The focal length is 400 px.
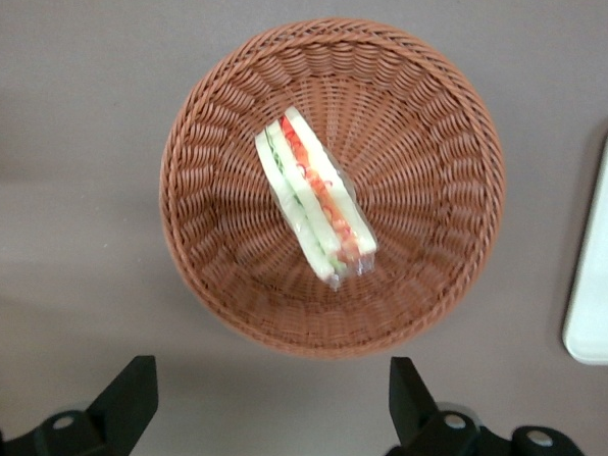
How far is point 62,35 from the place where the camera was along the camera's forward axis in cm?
35.1

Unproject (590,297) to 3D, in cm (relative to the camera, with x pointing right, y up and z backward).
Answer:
(30.5, -7.4, -41.6)

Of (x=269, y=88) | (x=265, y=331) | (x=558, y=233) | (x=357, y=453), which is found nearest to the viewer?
(x=269, y=88)

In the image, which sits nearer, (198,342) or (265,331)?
(265,331)

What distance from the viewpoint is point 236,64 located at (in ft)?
1.00

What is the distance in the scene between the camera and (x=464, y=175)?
35.1 cm

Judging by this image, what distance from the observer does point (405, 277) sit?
391 mm

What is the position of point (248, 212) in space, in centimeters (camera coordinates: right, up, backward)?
(-5.3, 1.4, -37.7)

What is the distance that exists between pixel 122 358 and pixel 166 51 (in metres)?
0.32

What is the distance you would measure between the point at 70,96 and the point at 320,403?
407 mm

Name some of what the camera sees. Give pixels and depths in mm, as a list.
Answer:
- basket (433, 129): 357 mm
- sandwich (314, 197): 290 mm

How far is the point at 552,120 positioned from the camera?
1.220ft

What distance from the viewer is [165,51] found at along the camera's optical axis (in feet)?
1.16

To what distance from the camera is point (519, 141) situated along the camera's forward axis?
1.236ft

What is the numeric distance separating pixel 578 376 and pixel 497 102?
324mm

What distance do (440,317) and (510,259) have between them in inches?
4.37

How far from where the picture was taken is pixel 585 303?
1.370 ft

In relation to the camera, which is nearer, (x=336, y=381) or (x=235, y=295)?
(x=235, y=295)
